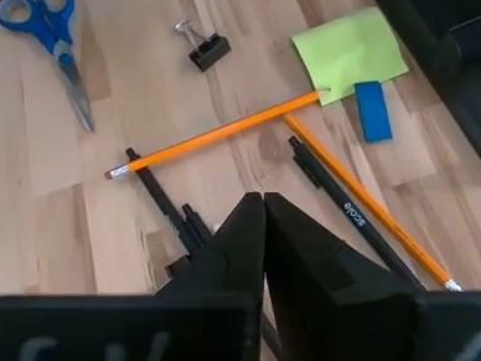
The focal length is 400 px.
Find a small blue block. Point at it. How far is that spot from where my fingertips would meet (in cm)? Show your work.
Where the fingertips would meet: pixel (268, 208), depth ≈ 10.9 cm
Small blue block: pixel (375, 119), depth ≈ 30.4 cm
Ahead = object depth - fingertip depth = 30.4 - 10.9 = 19.5 cm
Right of the fingertips ≈ 9.9 cm
Down from the fingertips ≈ -3.4 cm
Straight-line distance = √(ahead² + right² + down²) = √(19.5² + 9.9² + (-3.4)²) = 22.1 cm
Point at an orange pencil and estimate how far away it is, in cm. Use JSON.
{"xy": [377, 210], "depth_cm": 28.3}
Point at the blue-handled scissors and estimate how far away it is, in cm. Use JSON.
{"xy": [36, 14], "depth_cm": 39.2}
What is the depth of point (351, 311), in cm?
5.0
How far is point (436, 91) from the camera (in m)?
0.311
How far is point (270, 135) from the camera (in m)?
0.320
